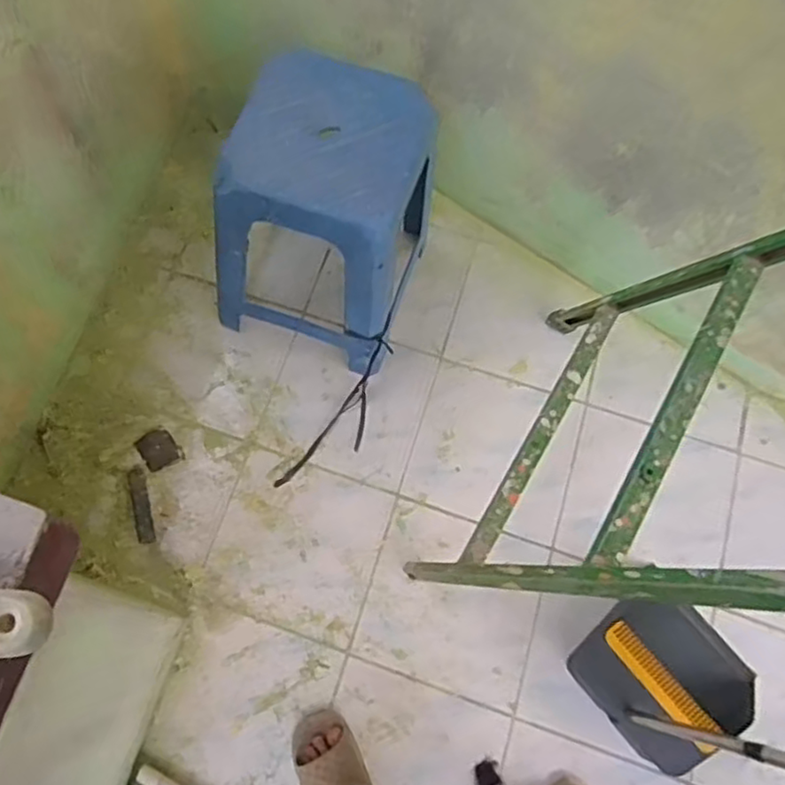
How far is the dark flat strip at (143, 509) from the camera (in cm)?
124.9
